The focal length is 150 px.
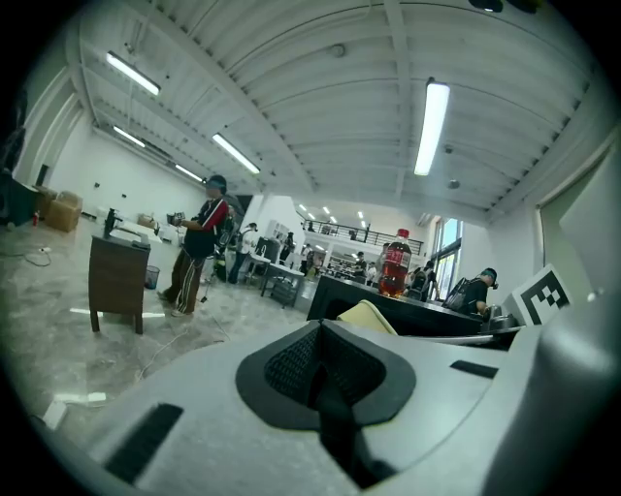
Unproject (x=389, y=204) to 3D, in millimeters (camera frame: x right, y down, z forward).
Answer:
(1495, -839, 2638)

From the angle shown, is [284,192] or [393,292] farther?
[284,192]

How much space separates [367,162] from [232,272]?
3579mm

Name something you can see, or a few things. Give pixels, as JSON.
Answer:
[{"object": "container", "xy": [369, 316]}]

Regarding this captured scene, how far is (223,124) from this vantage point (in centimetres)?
191.0

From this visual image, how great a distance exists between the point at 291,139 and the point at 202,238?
205.0 cm

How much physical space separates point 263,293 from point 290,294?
0.612 metres

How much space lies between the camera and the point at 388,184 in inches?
97.84

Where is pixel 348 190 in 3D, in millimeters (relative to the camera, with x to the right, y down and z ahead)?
(768, -1246, 3025)

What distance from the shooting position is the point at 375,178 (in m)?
2.465

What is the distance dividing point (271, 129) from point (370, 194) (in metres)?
2.187

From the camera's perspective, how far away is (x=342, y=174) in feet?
8.861

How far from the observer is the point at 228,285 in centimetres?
292.3

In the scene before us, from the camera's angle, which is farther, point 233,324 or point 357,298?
point 233,324

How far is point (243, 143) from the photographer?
2425 mm

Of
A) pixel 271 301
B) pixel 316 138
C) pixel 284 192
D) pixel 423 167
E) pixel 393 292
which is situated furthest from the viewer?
pixel 284 192

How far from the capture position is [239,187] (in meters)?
4.439

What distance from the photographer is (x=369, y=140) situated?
1.713m
